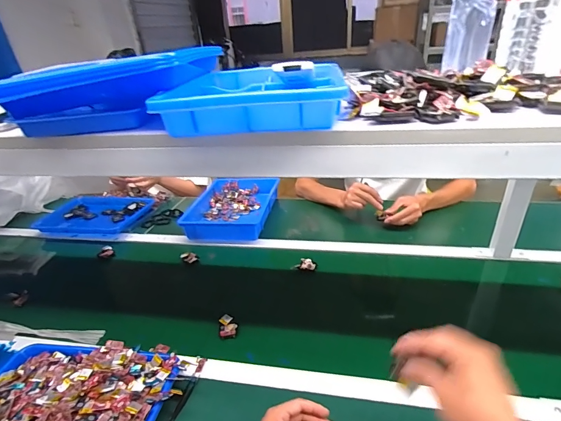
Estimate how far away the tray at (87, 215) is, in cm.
114.8
